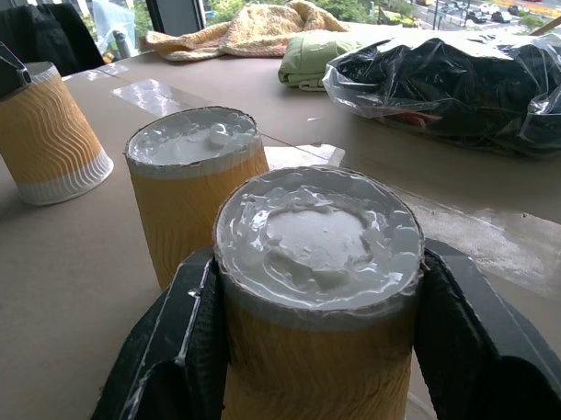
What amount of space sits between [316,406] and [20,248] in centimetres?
22.8

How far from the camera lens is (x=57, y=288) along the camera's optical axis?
0.648ft

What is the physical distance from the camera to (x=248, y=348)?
7.9cm

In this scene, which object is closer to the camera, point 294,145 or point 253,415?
point 253,415

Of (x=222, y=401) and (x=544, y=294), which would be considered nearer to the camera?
(x=222, y=401)

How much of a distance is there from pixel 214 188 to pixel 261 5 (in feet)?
1.814

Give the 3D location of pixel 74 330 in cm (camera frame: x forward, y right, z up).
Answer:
(17.4, -9.9, -5.8)

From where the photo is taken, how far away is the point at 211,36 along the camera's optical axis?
581 mm

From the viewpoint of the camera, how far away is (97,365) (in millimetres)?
157

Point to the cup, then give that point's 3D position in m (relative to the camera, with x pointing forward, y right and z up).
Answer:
[318, 291], at (0.072, 0.007, -0.016)

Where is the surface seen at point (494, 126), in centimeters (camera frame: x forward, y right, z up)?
(24.7, 14.6, 5.7)

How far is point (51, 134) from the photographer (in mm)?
249

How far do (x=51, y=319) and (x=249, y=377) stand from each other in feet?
0.481

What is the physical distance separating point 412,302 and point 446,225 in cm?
14.5

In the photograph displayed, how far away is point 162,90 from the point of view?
449mm

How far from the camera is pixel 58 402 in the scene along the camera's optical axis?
14.5 centimetres

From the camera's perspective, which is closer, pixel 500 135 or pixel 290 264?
pixel 290 264

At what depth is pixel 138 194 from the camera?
134 millimetres
